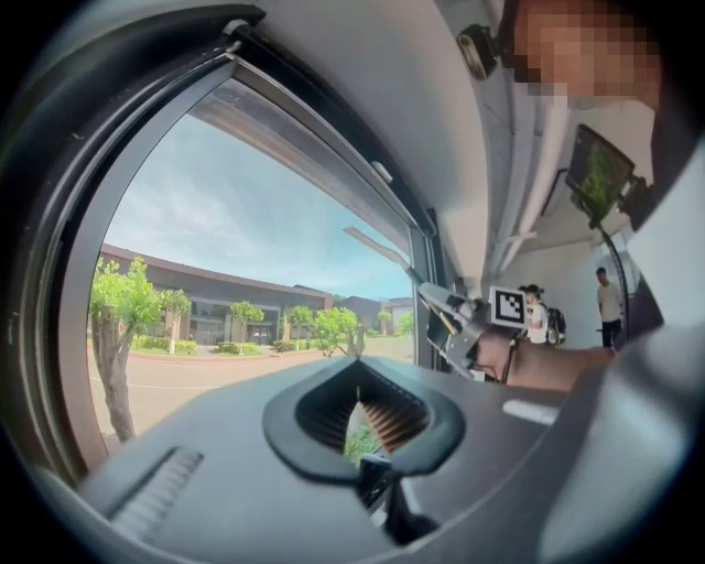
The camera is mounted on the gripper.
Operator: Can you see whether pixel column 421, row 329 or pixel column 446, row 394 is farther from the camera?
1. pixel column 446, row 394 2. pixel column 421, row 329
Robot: 2
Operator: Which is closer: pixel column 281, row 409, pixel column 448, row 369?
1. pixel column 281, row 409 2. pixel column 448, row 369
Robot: 1
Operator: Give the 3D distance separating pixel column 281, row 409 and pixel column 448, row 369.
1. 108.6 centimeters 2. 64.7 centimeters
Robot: 2
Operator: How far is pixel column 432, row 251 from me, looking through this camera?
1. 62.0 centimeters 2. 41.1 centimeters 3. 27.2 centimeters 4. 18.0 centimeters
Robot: 1
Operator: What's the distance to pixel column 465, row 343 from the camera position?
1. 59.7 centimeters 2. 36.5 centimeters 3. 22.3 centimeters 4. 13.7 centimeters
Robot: 3
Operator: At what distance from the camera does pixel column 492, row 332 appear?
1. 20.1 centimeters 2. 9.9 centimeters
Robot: 1
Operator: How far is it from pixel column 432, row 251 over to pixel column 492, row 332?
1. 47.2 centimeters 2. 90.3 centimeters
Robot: 1
